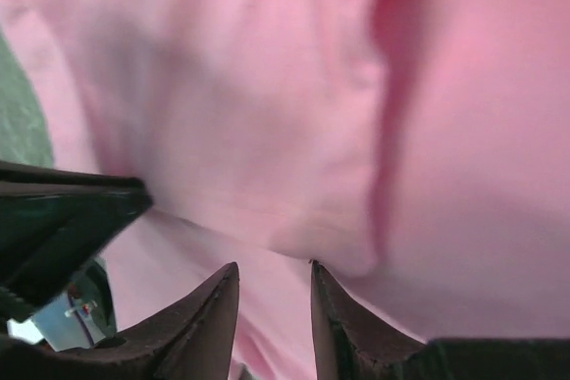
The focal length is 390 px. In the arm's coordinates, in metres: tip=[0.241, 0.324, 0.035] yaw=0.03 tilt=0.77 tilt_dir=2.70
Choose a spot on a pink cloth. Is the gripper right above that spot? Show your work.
Pink cloth: pixel (395, 137)
Where the gripper would land: (300, 253)
Offset right in the picture: about 0.033 m
Offset up in the picture: about 0.056 m
Picture right, in the arm's axes = (cos(yaw), sin(yaw)) = (cos(0.03), sin(0.03)) = (1.000, 0.030)
Picture up, in the arm's axes = (-sin(yaw), cos(yaw)) = (-0.030, 1.000)
Move = offset right * picture right + offset up * picture up = 0.033 * (1.000, 0.030) + 0.056 * (-0.030, 1.000) = (0.031, 0.057) m
Target = tip + move = (0.241, 0.324) + (0.031, 0.057) = (0.272, 0.381) m
Distance to move = sqrt(0.031^2 + 0.057^2) = 0.065 m
Lined up (within 0.02 m)? 0.065 >= 0.02, so no
